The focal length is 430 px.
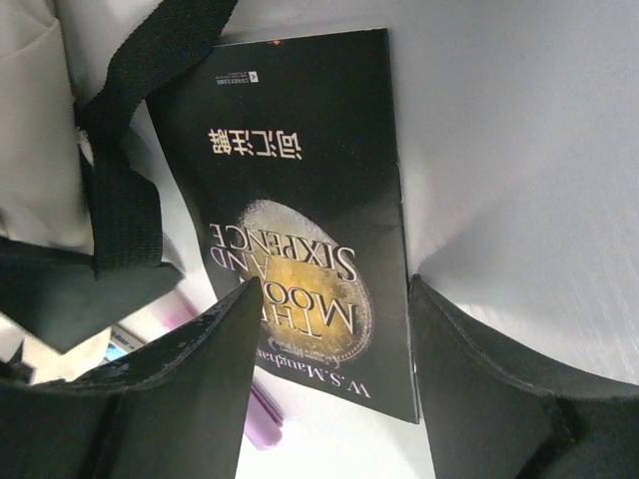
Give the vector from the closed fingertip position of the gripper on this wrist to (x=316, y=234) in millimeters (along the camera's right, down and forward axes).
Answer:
(-7, -19, 7)

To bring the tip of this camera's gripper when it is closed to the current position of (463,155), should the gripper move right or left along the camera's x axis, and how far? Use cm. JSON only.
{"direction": "right", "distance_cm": 3.3}

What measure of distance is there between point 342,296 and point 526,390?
0.108 m

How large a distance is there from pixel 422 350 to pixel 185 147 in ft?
0.392

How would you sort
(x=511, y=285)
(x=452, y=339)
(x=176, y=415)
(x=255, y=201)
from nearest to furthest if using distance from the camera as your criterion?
(x=176, y=415), (x=452, y=339), (x=511, y=285), (x=255, y=201)

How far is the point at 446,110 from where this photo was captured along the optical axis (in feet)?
0.360

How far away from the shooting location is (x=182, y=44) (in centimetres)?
14.7

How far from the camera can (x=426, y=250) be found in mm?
135

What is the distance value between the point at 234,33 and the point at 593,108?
105 mm

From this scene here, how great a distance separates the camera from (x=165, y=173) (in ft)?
0.645

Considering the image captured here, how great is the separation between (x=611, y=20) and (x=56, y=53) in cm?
19.5

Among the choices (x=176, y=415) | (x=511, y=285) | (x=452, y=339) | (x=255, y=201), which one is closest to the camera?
(x=176, y=415)

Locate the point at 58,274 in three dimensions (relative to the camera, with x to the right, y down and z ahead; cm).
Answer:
(-12.5, 1.7, 21.1)

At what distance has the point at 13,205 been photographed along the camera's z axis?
193 millimetres

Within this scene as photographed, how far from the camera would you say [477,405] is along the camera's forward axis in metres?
0.078

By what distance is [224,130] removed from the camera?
0.157 meters

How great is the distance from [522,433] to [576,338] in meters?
0.076

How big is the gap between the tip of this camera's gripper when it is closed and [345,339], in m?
0.038

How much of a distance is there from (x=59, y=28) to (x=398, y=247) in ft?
0.548

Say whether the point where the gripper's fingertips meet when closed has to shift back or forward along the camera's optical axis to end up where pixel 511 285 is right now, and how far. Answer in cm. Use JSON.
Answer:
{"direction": "back", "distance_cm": 2.5}

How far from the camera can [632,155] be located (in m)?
0.091

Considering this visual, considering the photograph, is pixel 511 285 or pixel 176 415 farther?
pixel 511 285

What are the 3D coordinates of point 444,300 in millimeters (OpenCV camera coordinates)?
(35, 17, 120)

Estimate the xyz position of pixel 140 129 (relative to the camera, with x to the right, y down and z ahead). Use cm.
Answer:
(-7.8, -4.8, 19.0)

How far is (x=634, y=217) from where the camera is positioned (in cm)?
9.6

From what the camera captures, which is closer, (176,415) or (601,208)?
(176,415)

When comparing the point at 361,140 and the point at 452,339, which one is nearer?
the point at 452,339
